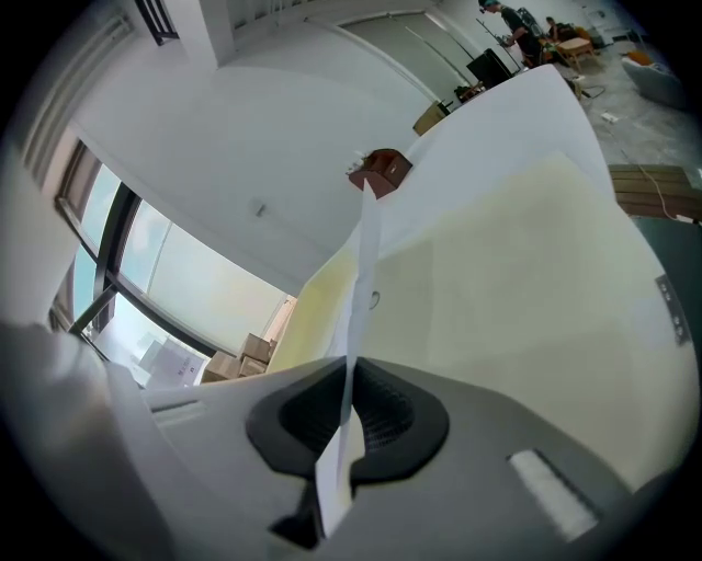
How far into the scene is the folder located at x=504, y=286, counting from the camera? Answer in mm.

It's 97 millimeters away.

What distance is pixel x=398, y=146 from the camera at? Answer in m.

Roughly 1.105 meters from the viewpoint.

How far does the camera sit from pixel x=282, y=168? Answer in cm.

Estimated at 90.2 centimeters.

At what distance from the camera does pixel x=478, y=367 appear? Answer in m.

Estimated at 0.087 meters.

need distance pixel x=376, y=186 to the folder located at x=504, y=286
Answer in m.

I'd say 0.456 meters.

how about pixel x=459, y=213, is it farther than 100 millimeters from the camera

Yes

